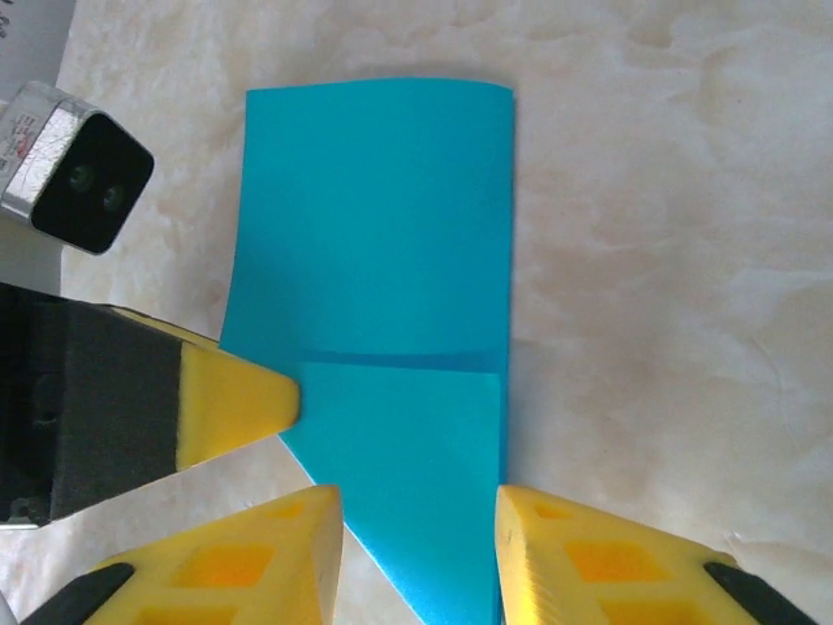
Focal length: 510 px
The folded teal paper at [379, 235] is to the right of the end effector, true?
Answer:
No
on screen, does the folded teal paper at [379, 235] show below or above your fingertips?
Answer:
Above
